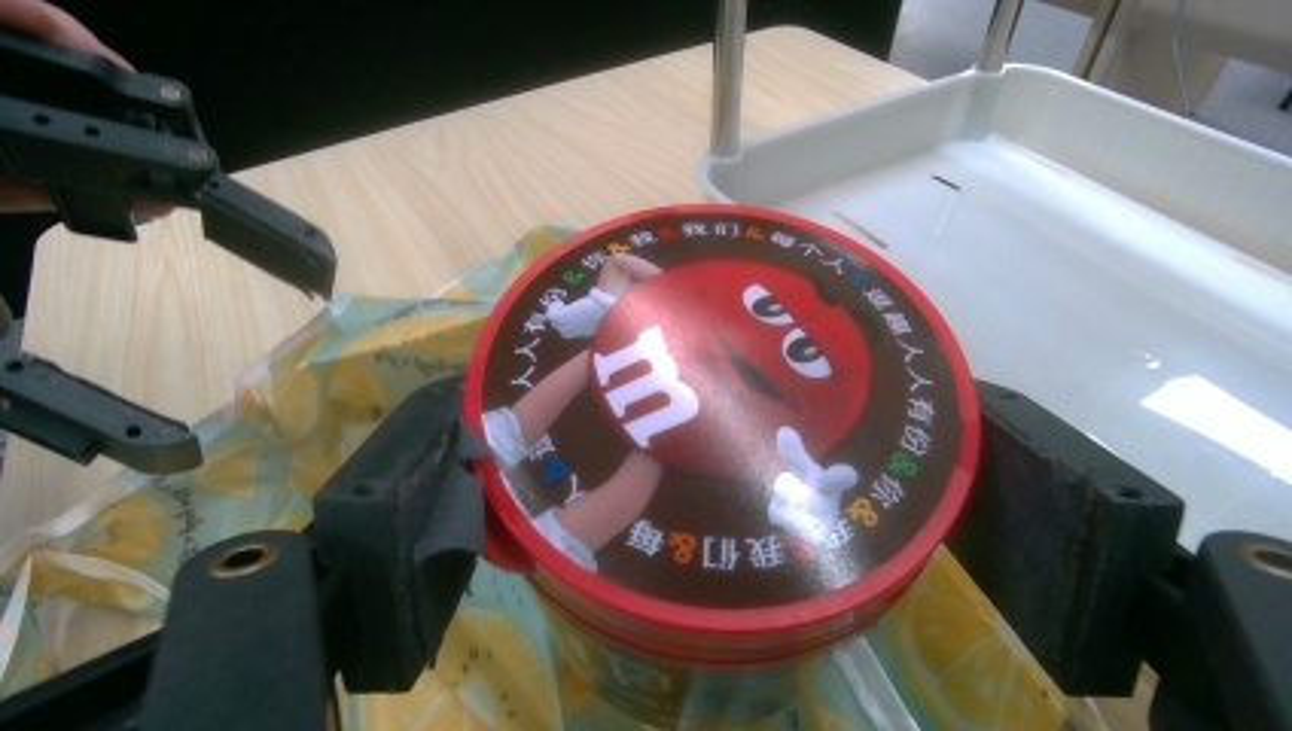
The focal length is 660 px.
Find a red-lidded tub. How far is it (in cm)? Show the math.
Location: (723, 403)
Edges: (534, 267), (878, 611)
Size in the image = √((878 − 534)² + (611 − 267)²) = 486 px
True size ≈ 6.4 cm
Distance = focal length × true size / size in the image = 660 × 6.4 / 486 = 8.7 cm
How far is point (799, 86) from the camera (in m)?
0.503
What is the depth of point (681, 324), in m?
0.090
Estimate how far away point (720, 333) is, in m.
0.089
